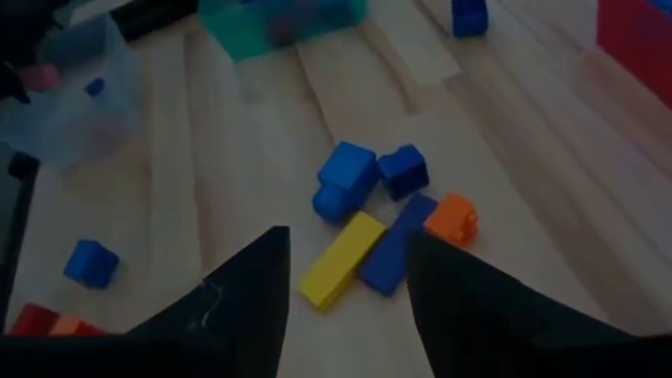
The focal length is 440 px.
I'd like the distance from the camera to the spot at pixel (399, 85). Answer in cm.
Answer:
Approximately 41.3 centimeters
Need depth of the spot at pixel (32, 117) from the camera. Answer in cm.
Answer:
Approximately 48.4 centimeters
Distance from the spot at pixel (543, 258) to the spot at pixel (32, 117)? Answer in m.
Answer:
Approximately 0.541 meters
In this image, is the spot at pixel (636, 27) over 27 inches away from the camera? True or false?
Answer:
False
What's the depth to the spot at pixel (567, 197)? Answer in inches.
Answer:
Approximately 12.3 inches
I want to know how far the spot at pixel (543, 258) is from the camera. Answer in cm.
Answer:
Approximately 29.3 centimeters
